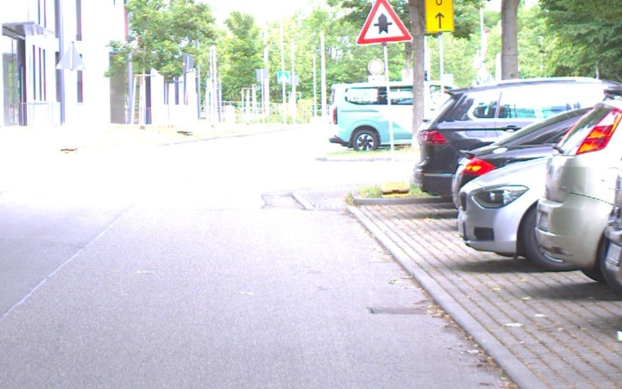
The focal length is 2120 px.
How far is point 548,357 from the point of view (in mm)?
12448

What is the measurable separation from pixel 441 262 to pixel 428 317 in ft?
14.5

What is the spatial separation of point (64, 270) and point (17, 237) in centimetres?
421

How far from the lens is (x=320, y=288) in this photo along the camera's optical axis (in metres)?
17.3

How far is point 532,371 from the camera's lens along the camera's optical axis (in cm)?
1175

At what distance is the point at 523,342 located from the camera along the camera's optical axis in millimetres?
13138

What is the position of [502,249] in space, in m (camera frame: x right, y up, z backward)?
(1.62, -0.46, -18.06)

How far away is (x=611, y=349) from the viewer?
12.6 metres

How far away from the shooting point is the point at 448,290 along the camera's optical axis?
54.7 feet

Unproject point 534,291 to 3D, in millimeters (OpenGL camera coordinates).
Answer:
(1702, -739, -16351)

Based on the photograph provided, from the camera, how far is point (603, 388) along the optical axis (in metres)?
11.1

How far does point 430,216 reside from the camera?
26288mm

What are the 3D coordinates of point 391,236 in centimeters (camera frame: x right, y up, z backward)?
(89, -46, -2370)

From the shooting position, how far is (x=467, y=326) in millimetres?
14476
